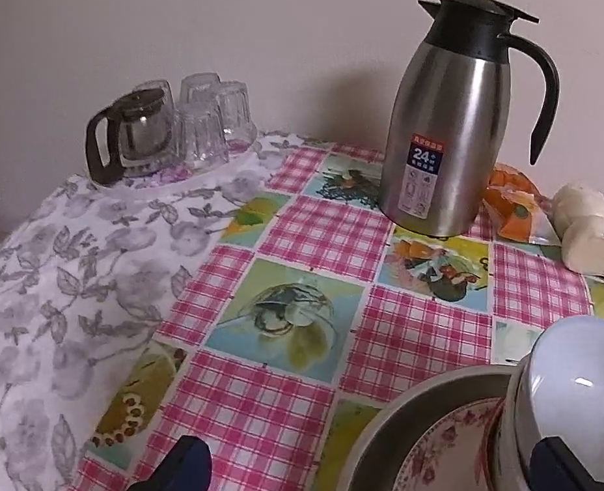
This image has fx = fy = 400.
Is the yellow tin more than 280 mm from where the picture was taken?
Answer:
can't see any yellow tin
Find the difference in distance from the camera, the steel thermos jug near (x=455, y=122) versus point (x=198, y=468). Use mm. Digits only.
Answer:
273
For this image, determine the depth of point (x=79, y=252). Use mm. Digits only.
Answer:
429
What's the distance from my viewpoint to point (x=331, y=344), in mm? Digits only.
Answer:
328
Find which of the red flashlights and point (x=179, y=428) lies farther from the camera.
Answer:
no red flashlights visible
